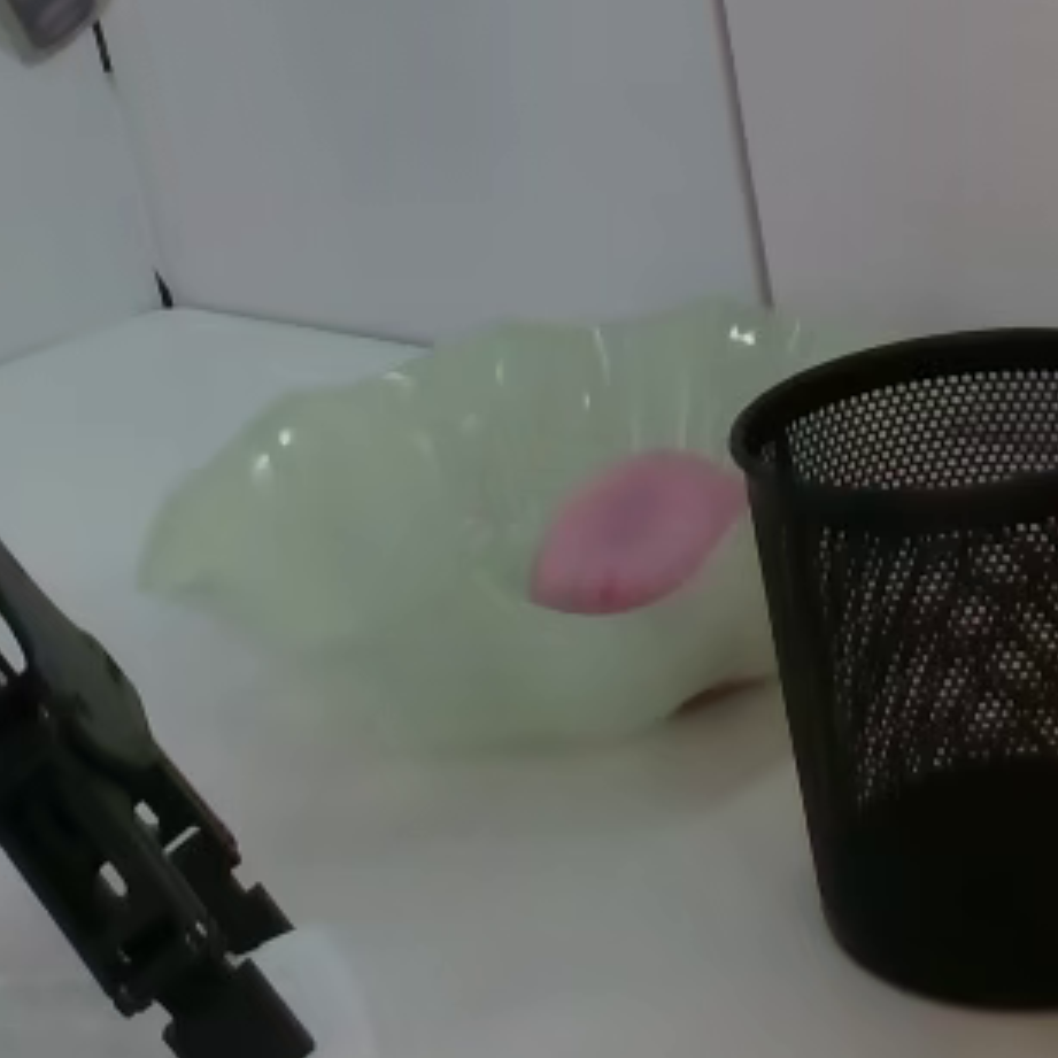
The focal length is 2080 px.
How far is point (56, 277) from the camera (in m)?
0.97
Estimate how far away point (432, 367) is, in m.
0.63
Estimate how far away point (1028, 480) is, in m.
0.34
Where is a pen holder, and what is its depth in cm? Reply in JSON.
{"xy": [977, 504], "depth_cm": 34.4}
